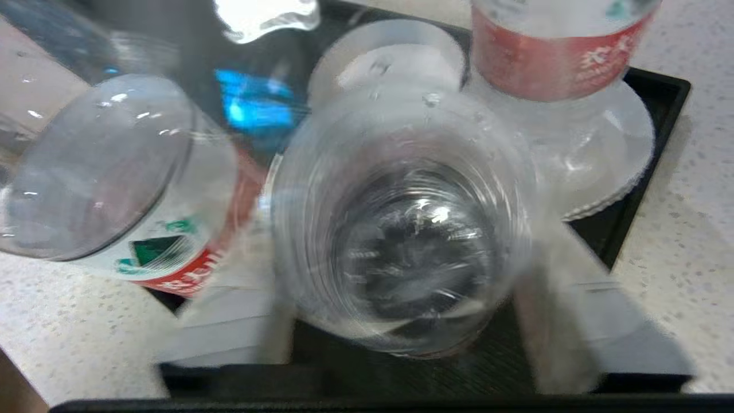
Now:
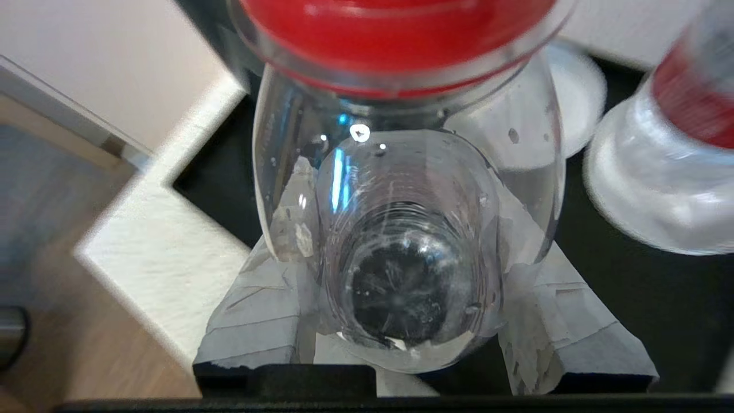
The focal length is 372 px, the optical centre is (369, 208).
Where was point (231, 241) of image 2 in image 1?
hidden
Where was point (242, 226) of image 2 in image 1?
hidden
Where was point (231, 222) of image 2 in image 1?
hidden
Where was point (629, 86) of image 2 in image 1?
hidden
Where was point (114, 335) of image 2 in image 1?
hidden
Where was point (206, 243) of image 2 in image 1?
hidden
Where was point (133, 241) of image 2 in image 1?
out of view
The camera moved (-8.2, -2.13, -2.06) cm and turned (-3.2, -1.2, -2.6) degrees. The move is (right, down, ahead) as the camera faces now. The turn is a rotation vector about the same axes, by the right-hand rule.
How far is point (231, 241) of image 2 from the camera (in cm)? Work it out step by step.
Match in image 1: hidden, so can't triangulate
Depth ≈ 26.8 cm
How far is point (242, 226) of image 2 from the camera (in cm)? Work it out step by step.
Match in image 1: hidden, so can't triangulate
Depth ≈ 27.0 cm
